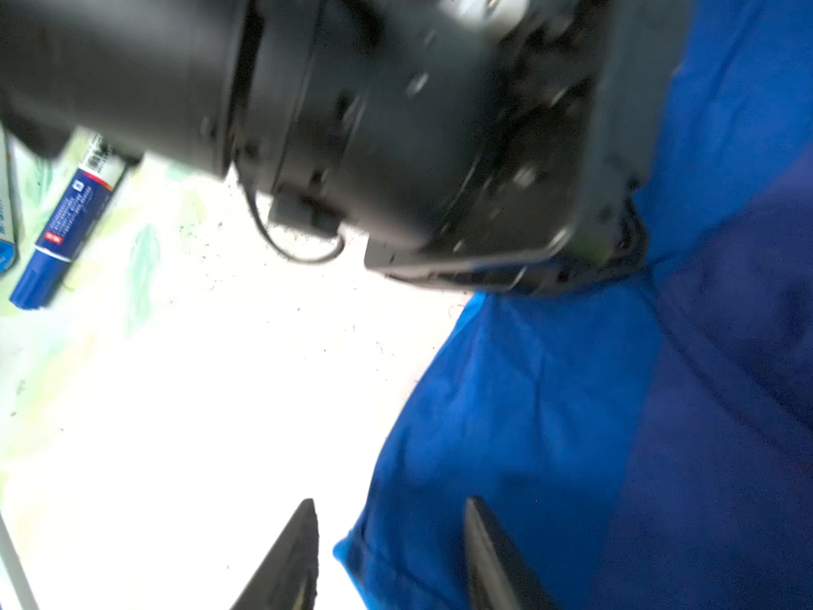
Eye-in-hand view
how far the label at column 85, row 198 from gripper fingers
It's 9.8 inches.
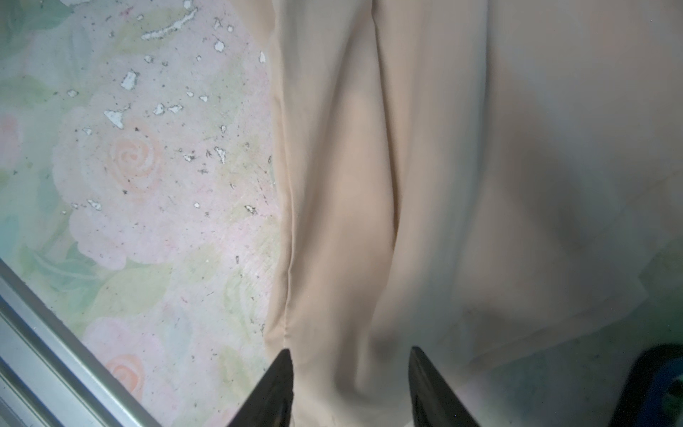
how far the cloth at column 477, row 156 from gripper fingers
It's 4.6 inches.
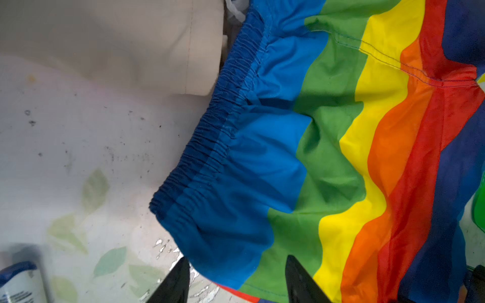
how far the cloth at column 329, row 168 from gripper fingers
It's 4.9 inches.
